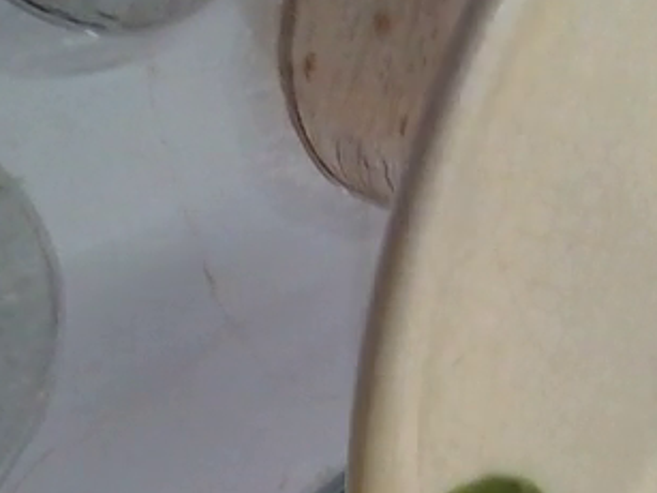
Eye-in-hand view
> Next, the distance between the plate near (632, 232) and the point at (433, 185).
65mm
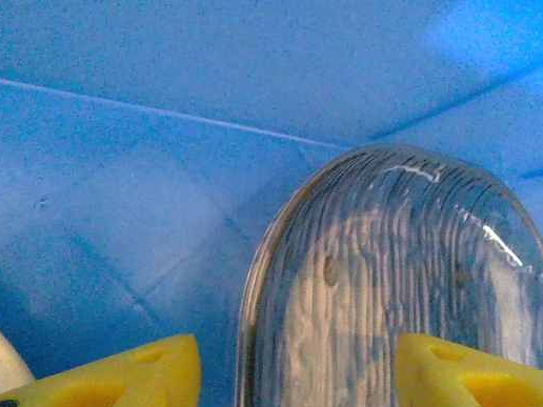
> Next, the distance between the point at (43, 175) and the point at (413, 386).
99mm
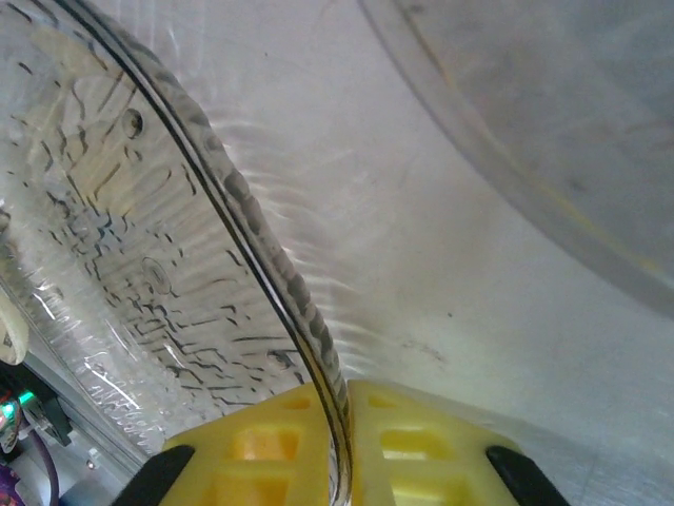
> Next, the distance between the smoky plate near (548, 127) and the point at (507, 377).
42mm
